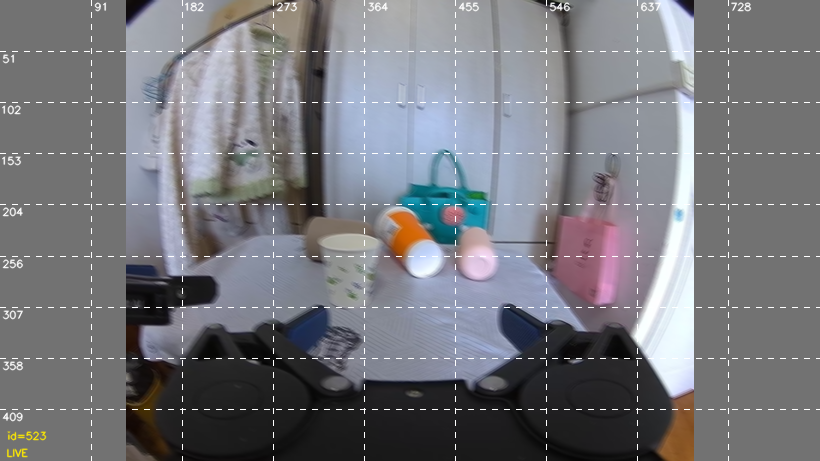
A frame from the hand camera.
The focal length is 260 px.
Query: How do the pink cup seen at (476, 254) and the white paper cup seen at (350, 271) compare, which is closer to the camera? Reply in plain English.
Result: The nearer one is the white paper cup.
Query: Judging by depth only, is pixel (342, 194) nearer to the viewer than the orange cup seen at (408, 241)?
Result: No.
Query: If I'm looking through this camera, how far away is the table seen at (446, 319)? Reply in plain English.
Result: The depth is 30.1 centimetres.
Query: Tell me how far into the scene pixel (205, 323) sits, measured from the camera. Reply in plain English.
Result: Pixel (205, 323) sits about 24.6 centimetres away.
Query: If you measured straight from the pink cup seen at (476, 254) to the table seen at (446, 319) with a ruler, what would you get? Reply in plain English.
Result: Estimated: 12.4 centimetres.
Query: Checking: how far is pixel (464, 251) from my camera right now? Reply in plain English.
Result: The depth is 39.6 centimetres.
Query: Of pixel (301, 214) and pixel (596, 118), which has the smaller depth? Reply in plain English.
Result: pixel (596, 118)
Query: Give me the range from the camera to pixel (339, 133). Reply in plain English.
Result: Approximately 94.9 centimetres.
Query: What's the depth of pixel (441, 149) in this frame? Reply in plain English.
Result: Around 98.5 centimetres.
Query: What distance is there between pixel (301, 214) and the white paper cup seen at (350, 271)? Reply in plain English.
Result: roughly 102.7 centimetres
